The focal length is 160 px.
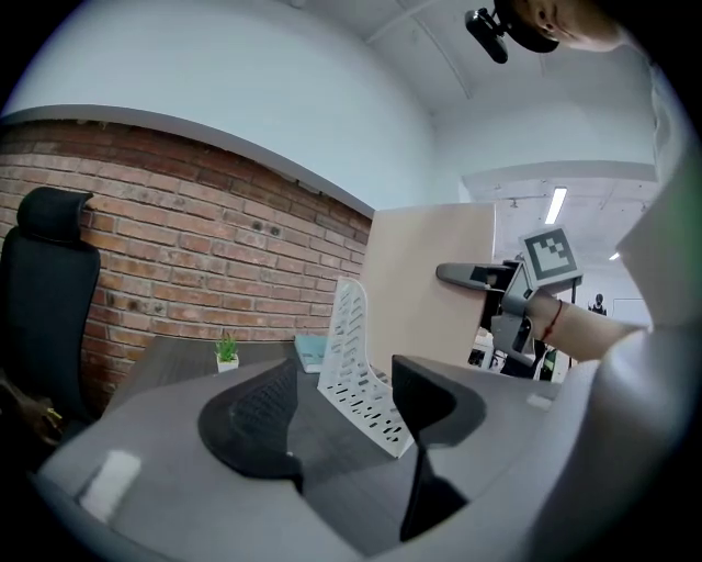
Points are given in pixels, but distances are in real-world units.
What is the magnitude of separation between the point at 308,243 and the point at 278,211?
0.598 feet

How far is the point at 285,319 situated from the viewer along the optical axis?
64.8cm

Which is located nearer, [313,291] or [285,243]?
[285,243]

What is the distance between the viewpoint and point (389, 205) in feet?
2.71

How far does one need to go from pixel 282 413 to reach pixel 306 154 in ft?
2.29

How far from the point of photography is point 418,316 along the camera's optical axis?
244 millimetres

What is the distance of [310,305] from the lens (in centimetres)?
71.9

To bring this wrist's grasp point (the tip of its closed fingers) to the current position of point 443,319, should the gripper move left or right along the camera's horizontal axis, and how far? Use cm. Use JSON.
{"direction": "right", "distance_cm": 13.1}

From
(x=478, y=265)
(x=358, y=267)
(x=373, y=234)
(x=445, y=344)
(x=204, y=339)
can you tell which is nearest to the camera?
(x=478, y=265)

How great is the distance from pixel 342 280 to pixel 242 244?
0.41 m

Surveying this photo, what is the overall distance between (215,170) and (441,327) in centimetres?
78.1

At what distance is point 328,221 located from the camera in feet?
2.45

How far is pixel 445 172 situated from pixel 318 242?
1.26 metres

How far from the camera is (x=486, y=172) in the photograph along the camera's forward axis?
0.97m

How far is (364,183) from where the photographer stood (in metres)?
0.70

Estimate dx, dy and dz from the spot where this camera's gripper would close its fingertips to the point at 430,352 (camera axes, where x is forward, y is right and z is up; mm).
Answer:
(108, 115, -57)

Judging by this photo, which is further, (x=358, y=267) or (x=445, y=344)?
(x=358, y=267)

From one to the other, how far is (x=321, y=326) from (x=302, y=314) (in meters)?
0.12

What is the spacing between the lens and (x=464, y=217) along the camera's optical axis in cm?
21.8

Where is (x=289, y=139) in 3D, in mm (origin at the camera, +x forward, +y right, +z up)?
(464, -206, 490)

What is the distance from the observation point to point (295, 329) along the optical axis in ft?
2.22

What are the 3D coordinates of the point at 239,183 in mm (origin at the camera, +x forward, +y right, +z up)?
(491, -392, 345)

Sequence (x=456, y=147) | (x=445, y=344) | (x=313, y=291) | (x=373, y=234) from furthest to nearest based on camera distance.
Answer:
(x=456, y=147) → (x=313, y=291) → (x=373, y=234) → (x=445, y=344)

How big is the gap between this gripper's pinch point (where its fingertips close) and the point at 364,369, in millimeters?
216

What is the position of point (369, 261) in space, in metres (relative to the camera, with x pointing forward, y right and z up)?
(0.341, 0.045, 0.035)

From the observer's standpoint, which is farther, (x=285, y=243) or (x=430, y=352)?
(x=285, y=243)

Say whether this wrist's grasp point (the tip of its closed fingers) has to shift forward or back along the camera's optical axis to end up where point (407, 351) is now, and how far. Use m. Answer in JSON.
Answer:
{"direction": "forward", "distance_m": 0.133}
